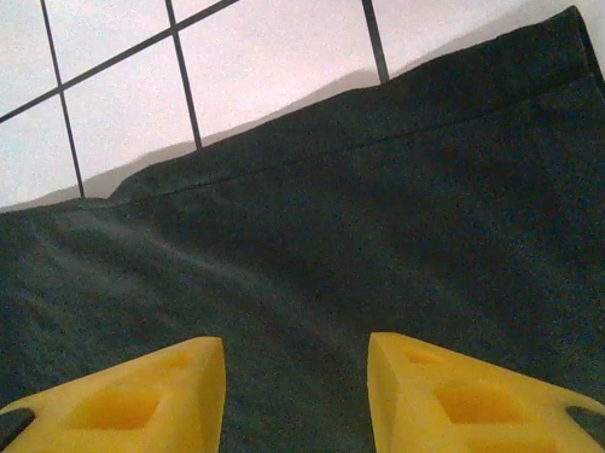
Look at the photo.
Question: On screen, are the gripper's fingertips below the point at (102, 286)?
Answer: yep

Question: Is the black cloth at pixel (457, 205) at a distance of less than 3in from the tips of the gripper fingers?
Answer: nope

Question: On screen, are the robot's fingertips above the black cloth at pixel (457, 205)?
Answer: nope

